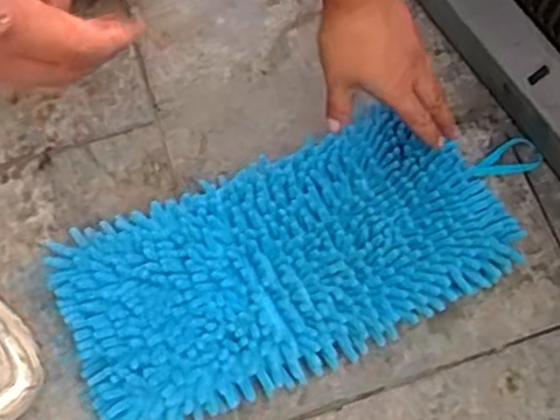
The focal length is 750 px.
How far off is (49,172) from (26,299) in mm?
117

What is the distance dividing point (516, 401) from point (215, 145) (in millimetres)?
339

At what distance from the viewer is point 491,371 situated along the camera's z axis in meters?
0.593

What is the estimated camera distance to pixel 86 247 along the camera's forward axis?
613 millimetres

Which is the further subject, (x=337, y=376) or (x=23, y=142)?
(x=23, y=142)

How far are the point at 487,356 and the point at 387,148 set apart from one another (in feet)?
0.627

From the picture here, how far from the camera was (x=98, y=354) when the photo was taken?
0.590 m

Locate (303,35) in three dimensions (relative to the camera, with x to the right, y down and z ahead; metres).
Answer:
(0.024, -0.169, 0.720)

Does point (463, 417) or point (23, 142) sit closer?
point (463, 417)

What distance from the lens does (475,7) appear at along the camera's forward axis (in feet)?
2.184

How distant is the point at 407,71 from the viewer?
0.521m

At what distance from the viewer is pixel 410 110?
0.538 metres

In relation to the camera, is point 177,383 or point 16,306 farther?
point 16,306

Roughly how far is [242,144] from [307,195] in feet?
0.313

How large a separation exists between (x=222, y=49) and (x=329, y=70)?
0.226 metres

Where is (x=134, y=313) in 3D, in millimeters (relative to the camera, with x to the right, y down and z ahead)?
(-111, 80, 596)

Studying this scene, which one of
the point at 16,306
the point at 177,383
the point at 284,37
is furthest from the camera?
the point at 284,37

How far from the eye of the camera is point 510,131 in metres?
0.667

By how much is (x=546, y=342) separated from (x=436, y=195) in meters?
0.152

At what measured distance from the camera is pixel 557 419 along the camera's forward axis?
0.578 meters

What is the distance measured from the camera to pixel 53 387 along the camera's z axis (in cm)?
61.9

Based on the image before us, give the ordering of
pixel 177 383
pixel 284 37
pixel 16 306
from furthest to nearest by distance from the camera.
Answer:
pixel 284 37 > pixel 16 306 > pixel 177 383

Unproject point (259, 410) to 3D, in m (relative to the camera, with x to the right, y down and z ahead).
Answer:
(-0.015, 0.158, 0.598)
